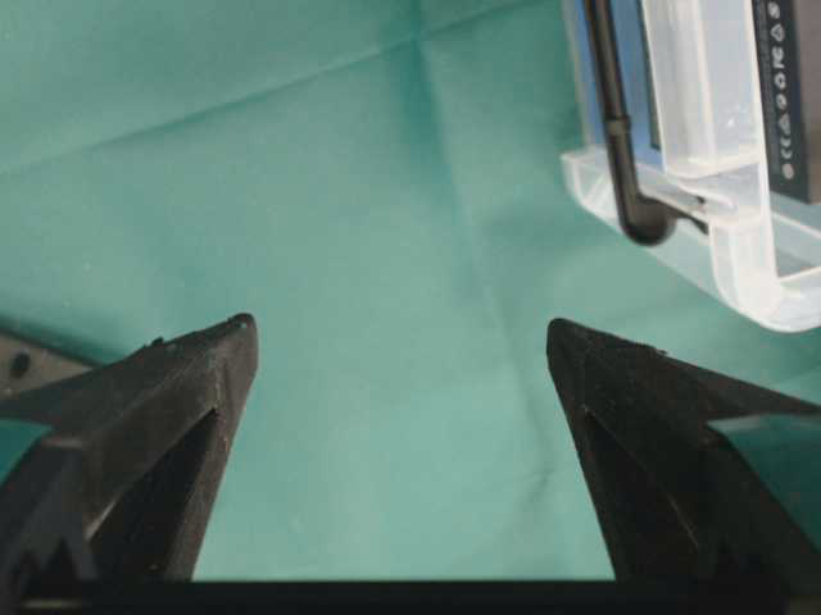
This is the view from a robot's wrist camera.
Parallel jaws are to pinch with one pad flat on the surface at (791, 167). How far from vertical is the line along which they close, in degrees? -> 84
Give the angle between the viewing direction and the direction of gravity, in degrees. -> 22
